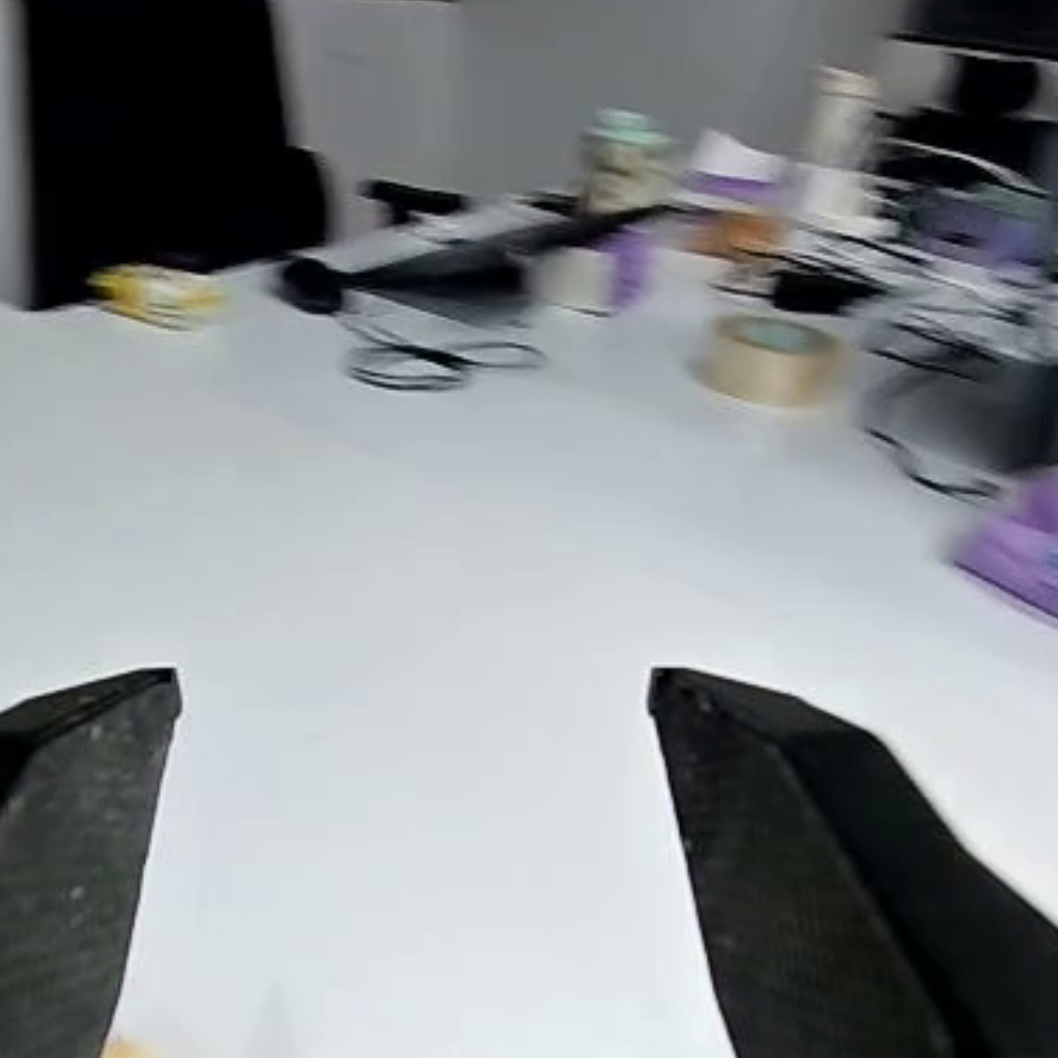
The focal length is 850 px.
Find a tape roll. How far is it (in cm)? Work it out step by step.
Location: (775, 363)
Endpoints: (713, 345), (831, 379)
Span in the image = sqrt((831 - 713)^2 + (379 - 345)^2) = 123 px
Real span: about 10.4 cm
Distance = focal length * real span / span in the image = 850 * 10.4 / 123 = 71.9 cm
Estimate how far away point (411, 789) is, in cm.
36.3
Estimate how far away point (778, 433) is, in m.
0.69
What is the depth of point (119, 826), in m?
0.09
